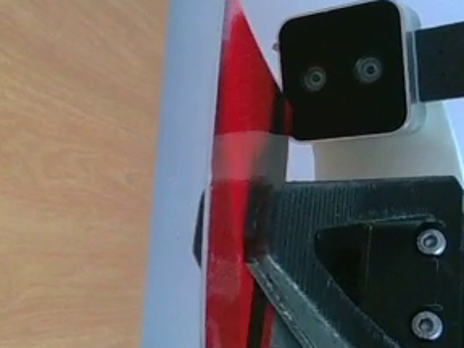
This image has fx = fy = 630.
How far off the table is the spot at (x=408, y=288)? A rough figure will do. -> Measured up from the table, the spot at (x=408, y=288) is at 333 millimeters.
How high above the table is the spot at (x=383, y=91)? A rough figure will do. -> Measured up from the table, the spot at (x=383, y=91) is at 322 millimeters.
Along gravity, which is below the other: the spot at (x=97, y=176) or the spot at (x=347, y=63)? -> The one that's lower is the spot at (x=97, y=176).
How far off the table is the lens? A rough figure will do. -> The camera is 347 millimeters above the table.
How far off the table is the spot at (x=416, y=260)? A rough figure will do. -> The spot at (x=416, y=260) is 335 millimeters above the table.
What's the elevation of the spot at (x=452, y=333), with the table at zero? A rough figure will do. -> Relative to the table, the height of the spot at (x=452, y=333) is 344 millimeters.
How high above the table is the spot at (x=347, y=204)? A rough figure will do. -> The spot at (x=347, y=204) is 323 millimeters above the table.
